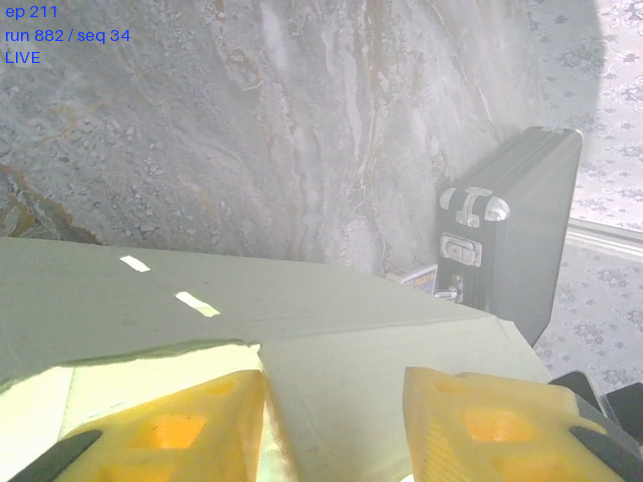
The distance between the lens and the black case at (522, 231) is 377 millimeters.
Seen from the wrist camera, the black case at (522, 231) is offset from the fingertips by 184 millimeters right.
